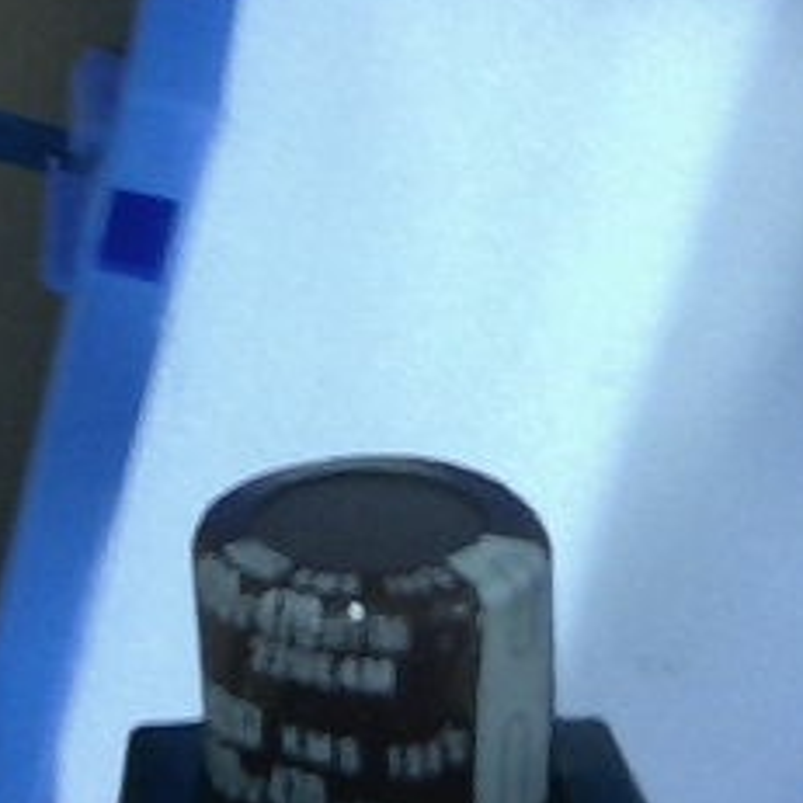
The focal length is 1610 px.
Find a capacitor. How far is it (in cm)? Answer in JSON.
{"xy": [366, 589], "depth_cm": 12.9}
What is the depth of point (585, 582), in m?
0.35
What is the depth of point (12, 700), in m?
0.24
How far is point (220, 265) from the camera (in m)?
0.33
